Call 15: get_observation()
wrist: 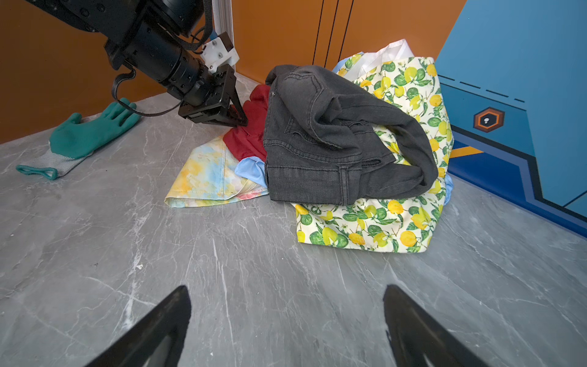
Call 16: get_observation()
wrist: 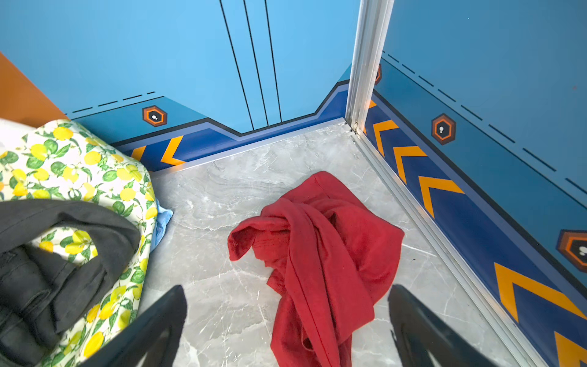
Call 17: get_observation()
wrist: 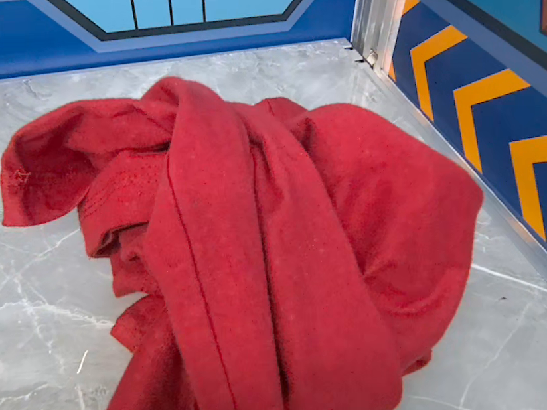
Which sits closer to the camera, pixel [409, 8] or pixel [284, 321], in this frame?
pixel [284, 321]

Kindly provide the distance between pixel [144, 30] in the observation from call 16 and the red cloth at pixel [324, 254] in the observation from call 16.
417 mm

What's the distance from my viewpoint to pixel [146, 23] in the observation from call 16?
323 mm

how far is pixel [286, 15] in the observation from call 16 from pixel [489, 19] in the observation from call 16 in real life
289 mm

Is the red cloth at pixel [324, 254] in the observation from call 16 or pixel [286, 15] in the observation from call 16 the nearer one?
the red cloth at pixel [324, 254] in the observation from call 16

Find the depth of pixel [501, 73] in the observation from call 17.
384 mm

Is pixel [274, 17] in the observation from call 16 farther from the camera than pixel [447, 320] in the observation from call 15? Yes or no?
yes

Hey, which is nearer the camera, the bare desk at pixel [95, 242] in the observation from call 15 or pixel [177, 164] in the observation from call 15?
the bare desk at pixel [95, 242] in the observation from call 15

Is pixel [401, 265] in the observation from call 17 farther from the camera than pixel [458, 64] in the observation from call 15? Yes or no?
no

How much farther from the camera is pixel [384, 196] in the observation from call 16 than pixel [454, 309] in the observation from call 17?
166 mm

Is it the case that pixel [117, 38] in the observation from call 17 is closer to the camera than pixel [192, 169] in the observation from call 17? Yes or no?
no

